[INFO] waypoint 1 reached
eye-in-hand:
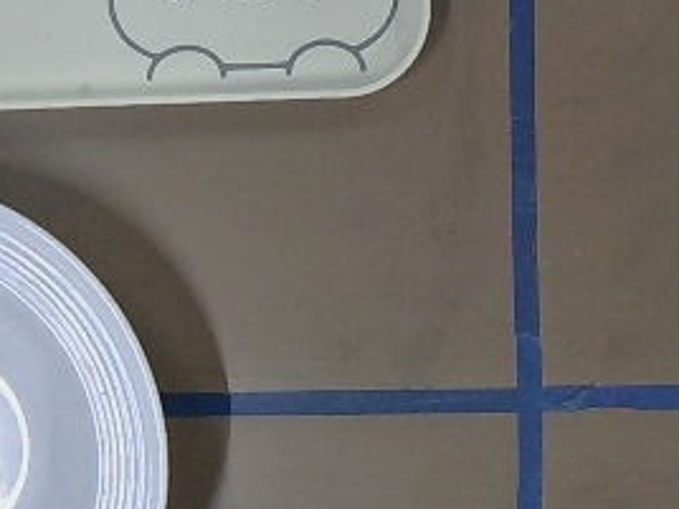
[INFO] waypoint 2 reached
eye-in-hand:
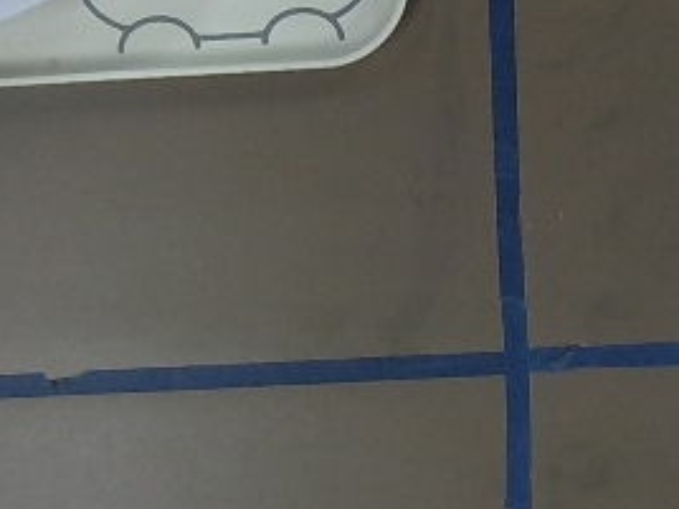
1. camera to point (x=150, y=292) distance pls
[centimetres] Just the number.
47.4
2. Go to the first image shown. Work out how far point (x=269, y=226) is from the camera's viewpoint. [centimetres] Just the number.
47.7
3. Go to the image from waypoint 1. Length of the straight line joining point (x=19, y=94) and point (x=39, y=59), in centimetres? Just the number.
1.7
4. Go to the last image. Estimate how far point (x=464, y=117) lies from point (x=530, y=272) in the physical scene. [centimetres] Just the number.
6.8
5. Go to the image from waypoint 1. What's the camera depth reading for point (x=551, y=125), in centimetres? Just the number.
46.1
